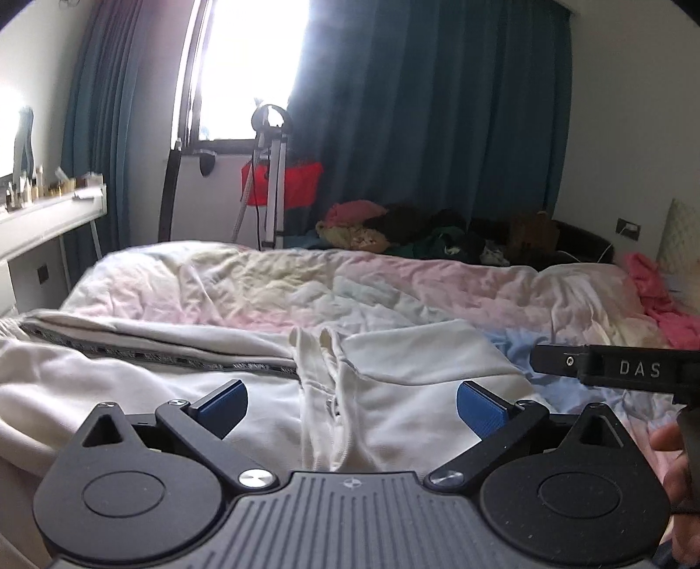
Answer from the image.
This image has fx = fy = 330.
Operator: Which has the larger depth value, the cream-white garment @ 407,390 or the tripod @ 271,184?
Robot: tripod
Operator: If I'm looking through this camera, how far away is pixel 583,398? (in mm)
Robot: 346
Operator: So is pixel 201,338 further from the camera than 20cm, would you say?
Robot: yes
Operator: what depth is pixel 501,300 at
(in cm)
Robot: 65.4
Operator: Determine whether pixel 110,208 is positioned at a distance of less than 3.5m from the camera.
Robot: yes
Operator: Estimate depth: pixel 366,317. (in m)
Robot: 0.549
